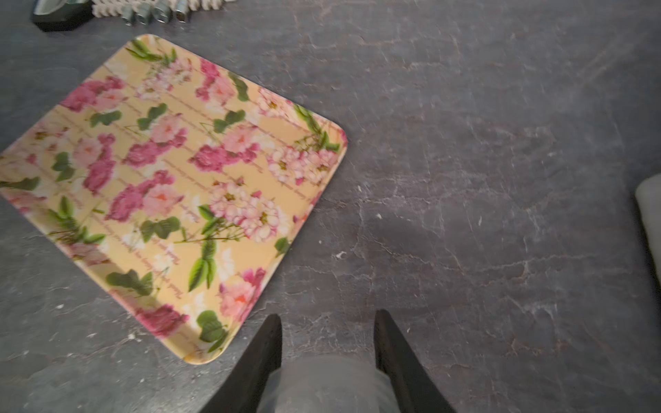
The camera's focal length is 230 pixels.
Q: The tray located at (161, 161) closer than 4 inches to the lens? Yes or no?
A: no
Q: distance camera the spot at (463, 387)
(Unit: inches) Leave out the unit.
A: 6.4
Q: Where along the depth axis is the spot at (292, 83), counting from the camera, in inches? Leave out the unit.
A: 10.5
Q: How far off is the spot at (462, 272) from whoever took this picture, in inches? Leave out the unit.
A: 7.4
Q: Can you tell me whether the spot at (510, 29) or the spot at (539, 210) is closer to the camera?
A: spot at (539, 210)
